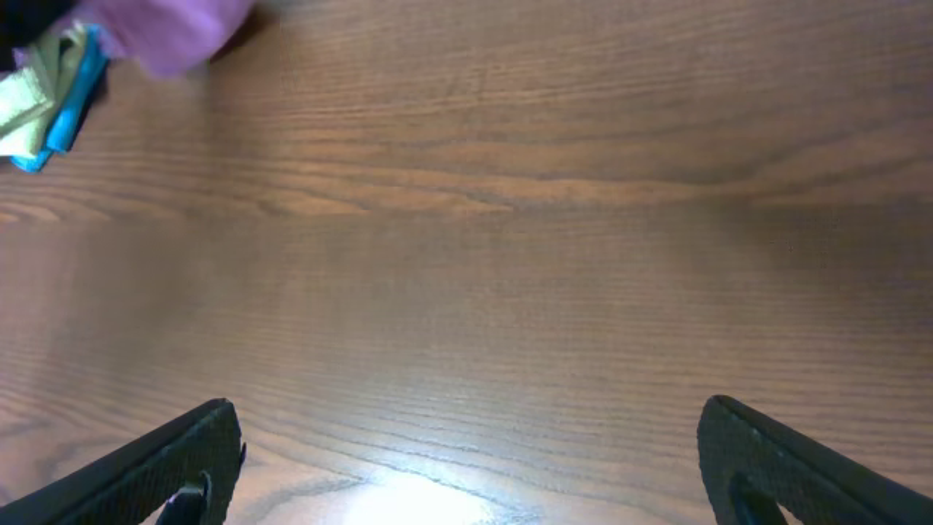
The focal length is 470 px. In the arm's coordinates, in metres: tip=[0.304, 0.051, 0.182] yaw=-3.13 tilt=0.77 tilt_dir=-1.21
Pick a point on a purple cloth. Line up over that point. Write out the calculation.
Purple cloth: pixel (169, 34)
Where the gripper would land: (570, 410)
Offset right in the picture ≈ -0.287 m
Offset up in the picture ≈ 0.283 m
Picture right, in the arm's axes = (cos(yaw), sin(yaw)) = (cos(-3.13), sin(-3.13)) = (-1.000, -0.012)
Picture up, in the arm's axes = (-sin(yaw), cos(yaw)) = (0.012, -1.000)
Move = offset right × picture right + offset up × picture up = -0.287 × (-1.000, -0.012) + 0.283 × (0.012, -1.000) = (0.290, -0.280) m
Target = tip + move = (0.304, 0.051) + (0.290, -0.280) = (0.594, -0.229) m
Distance to move = √(0.290² + (-0.280)²) = 0.403 m
Lined up before moving (within 0.02 m)? 0.403 ≥ 0.02, so no
